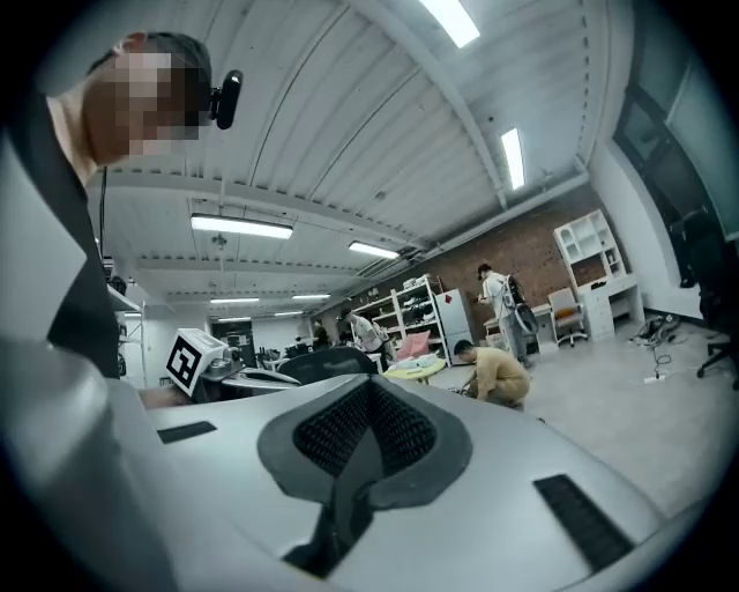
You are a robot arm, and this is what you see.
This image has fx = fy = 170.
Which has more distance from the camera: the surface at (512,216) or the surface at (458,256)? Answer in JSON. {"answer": "surface at (458,256)"}
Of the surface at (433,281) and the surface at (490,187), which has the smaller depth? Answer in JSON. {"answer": "surface at (490,187)"}
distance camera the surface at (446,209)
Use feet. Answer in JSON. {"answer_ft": 9.9}
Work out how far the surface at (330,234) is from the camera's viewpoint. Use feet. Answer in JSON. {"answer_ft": 10.1}
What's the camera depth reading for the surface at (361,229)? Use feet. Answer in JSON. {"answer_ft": 9.1}
